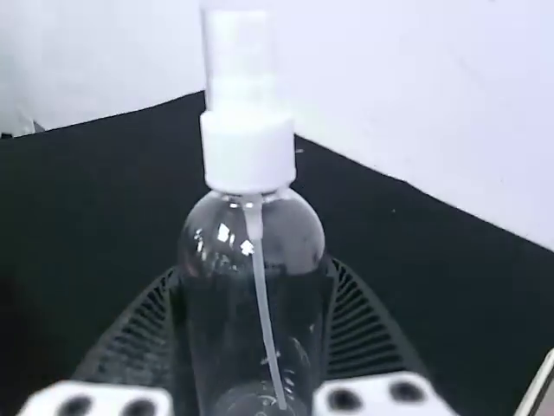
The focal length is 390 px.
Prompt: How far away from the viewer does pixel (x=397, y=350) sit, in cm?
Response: It's about 8.7cm away.

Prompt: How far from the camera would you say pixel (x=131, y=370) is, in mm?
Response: Roughly 84mm from the viewpoint.

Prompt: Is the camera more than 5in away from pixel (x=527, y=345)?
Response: Yes

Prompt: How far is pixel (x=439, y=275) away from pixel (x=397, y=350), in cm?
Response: About 21.1cm apart.

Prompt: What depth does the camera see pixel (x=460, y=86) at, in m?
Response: Around 0.350m.

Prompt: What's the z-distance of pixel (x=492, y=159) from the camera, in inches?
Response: It's about 14.1in away.

